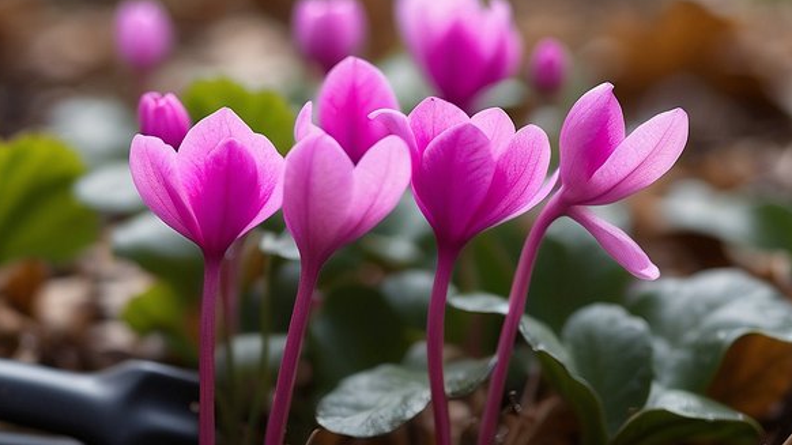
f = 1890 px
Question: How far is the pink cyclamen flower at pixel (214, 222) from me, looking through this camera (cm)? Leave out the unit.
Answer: 42.5

